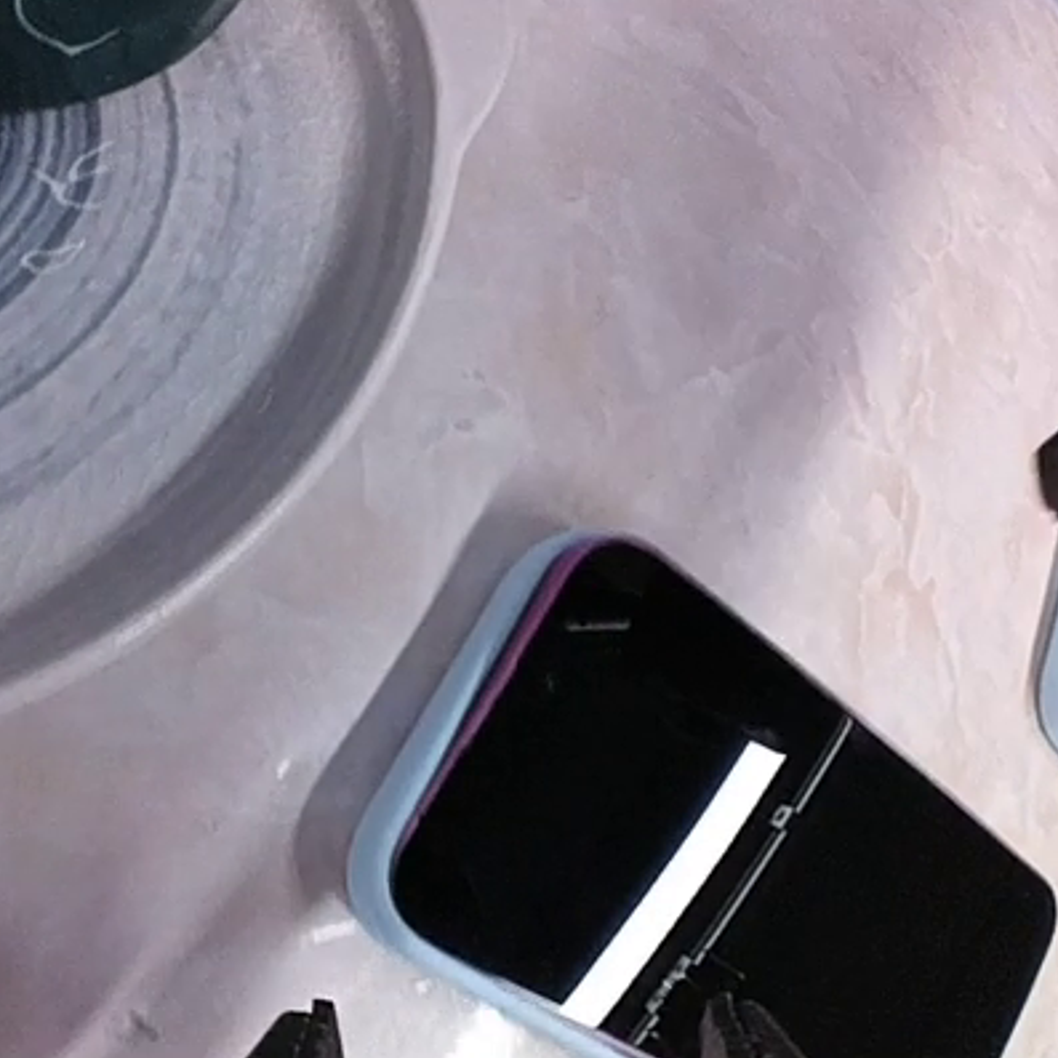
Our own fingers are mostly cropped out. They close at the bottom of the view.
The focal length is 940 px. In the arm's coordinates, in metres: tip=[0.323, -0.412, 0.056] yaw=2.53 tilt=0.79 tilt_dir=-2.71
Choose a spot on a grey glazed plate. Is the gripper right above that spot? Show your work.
Grey glazed plate: pixel (35, 358)
Where the gripper would land: (381, 976)
Offset right in the image ~ -0.055 m
Offset up in the image ~ 0.087 m
Image right, in the arm's axes = (cos(yaw), sin(yaw)) = (cos(2.53), sin(2.53)) = (-0.819, 0.574)
Image up, in the arm's axes = (-sin(yaw), cos(yaw)) = (-0.574, -0.819)
Move = offset right * image right + offset up * image up = -0.055 * (-0.819, 0.574) + 0.087 * (-0.574, -0.819) = (-0.005, -0.103) m
Goal = tip + move = (0.323, -0.412) + (-0.005, -0.103) = (0.318, -0.515) m
Distance to move = sqrt((-0.005)**2 + (-0.103)**2) = 0.103 m
Lined up (within 0.02 m)? 0.103 >= 0.02, so no
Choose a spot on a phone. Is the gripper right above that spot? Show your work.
Phone: pixel (627, 822)
Where the gripper would land: (381, 976)
Offset right in the image ~ 0.037 m
Offset up in the image ~ 0.024 m
Image right, in the arm's axes = (cos(yaw), sin(yaw)) = (cos(2.53), sin(2.53)) = (-0.819, 0.574)
Image up, in the arm's axes = (-sin(yaw), cos(yaw)) = (-0.574, -0.819)
Move = offset right * image right + offset up * image up = 0.037 * (-0.819, 0.574) + 0.024 * (-0.574, -0.819) = (-0.044, 0.002) m
Goal = tip + move = (0.323, -0.412) + (-0.044, 0.002) = (0.279, -0.410) m
Distance to move = sqrt((-0.044)**2 + 0.002**2) = 0.044 m
Lined up (within 0.02 m)? 0.044 >= 0.02, so no
